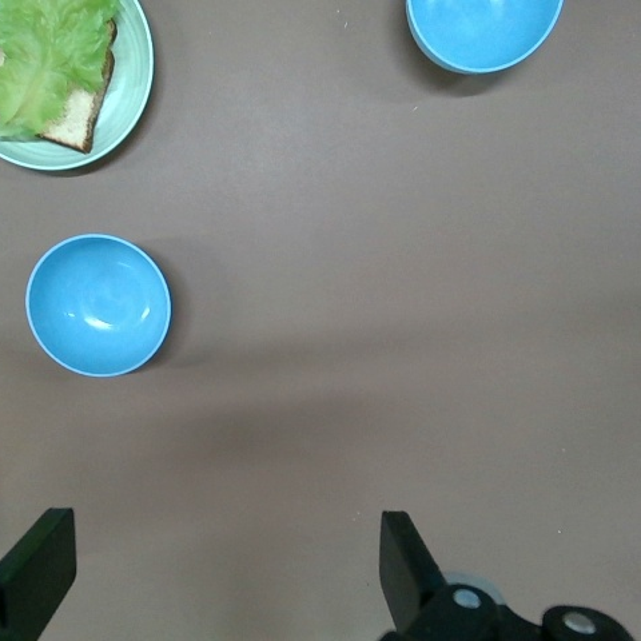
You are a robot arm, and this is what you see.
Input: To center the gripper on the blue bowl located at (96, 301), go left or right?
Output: left
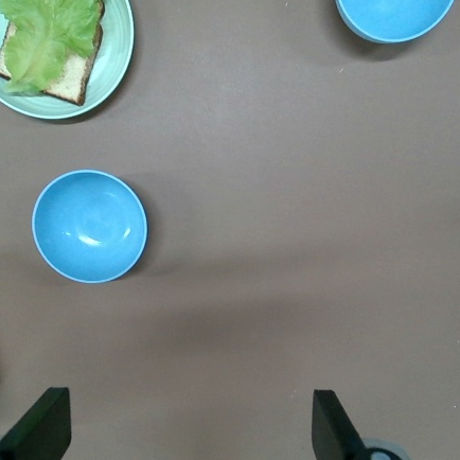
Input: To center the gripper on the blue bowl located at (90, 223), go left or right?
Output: left
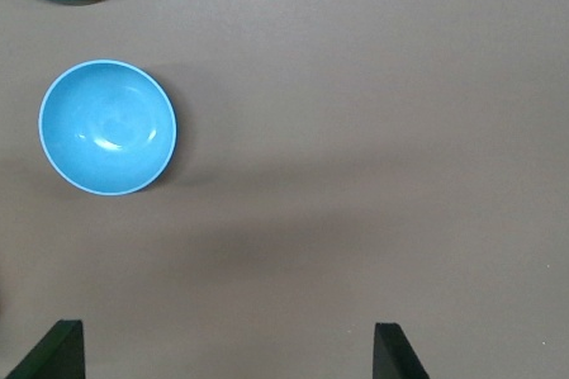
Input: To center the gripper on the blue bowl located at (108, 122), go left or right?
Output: left
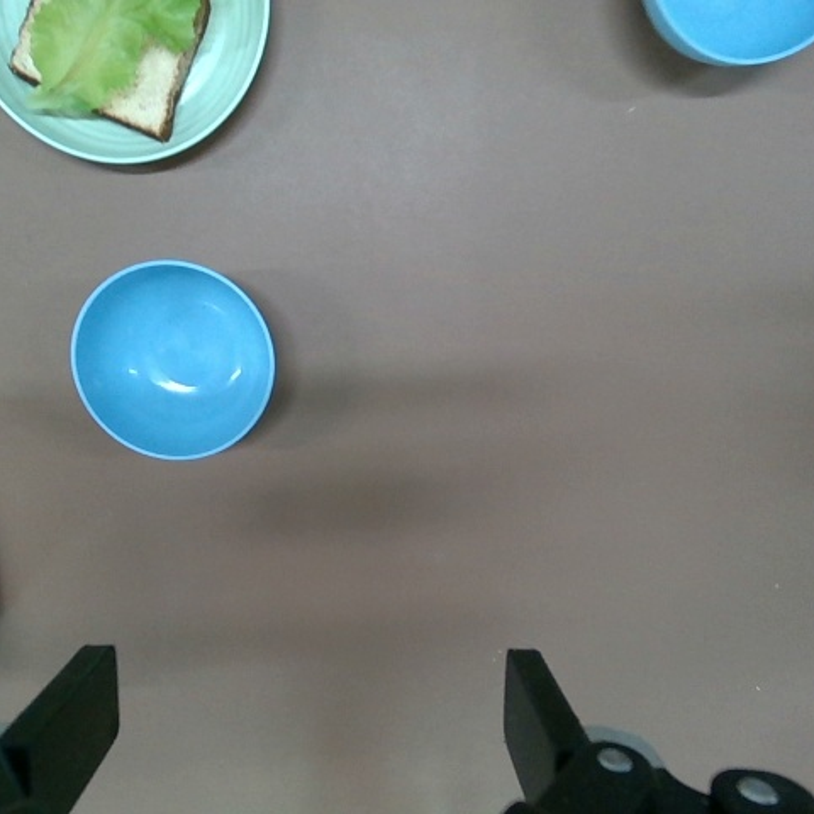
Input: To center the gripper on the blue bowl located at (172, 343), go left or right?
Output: left
